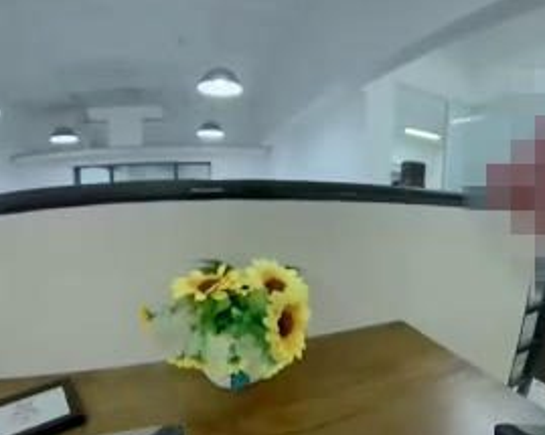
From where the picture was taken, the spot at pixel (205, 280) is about 0.43 m away.
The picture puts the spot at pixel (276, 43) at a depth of 4.46 m.
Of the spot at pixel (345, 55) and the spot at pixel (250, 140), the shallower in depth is the spot at pixel (345, 55).
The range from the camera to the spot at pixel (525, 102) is 2.67 m.
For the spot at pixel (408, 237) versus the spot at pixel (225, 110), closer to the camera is the spot at pixel (408, 237).
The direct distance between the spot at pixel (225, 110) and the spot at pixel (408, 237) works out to 6.13 m.
